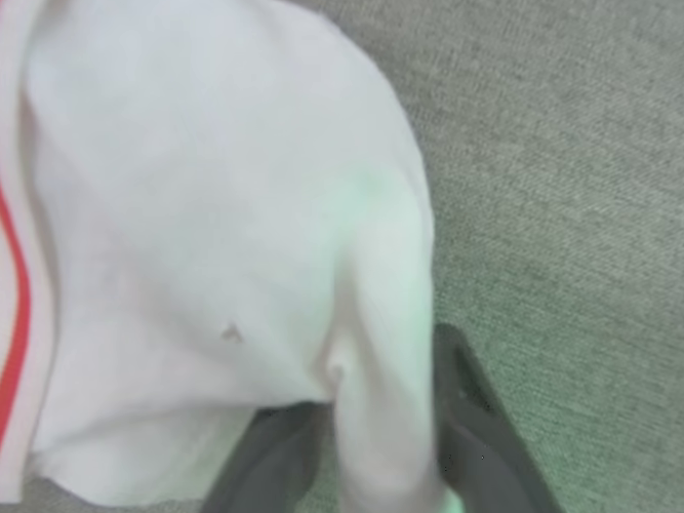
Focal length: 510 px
The direct distance between the surface at [646, 86] and the surface at [132, 405] works out to 12.6 cm.
The direct distance between the surface at [44, 395] and the surface at [518, 242] works out to 9.7 cm.
The direct distance between the surface at [619, 196] and the surface at [567, 409] works out to 5.0 cm.
